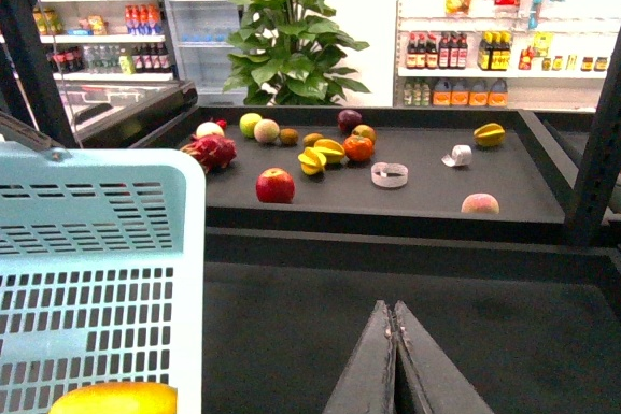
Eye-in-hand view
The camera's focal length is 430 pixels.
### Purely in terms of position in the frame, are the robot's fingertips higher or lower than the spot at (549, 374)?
In the frame, the robot's fingertips appear higher than the spot at (549, 374).

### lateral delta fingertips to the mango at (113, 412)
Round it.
About 23 cm to the left, I think.

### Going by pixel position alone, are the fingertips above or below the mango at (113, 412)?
The fingertips appear above the mango at (113, 412) in the image.

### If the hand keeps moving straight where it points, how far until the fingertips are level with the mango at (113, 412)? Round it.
Estimated 18 cm.

